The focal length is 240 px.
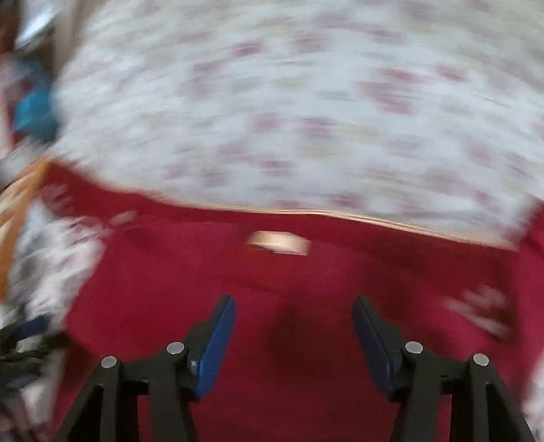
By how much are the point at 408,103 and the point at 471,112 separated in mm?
84

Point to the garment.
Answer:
(327, 266)

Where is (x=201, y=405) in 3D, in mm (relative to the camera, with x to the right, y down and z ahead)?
(-57, 139, 139)

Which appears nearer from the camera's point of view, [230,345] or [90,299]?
[230,345]

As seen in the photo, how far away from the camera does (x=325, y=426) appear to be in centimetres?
11.8

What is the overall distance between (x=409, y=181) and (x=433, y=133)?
0.211 ft

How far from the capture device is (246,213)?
330 mm

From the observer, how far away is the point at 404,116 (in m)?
0.219

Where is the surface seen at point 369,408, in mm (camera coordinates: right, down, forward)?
(66, 130, 120)

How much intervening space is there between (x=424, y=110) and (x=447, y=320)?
22.0 centimetres

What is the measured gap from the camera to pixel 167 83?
326 mm

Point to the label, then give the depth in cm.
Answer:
(278, 242), 25.0 cm

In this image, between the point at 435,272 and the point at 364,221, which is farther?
the point at 364,221

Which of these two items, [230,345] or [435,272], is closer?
[230,345]

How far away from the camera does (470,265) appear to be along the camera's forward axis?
8.15 inches

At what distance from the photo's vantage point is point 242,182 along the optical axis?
12.46 inches

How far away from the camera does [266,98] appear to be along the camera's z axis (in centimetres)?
26.7

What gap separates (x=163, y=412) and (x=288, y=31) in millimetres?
347

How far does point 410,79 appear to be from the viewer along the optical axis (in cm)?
20.9
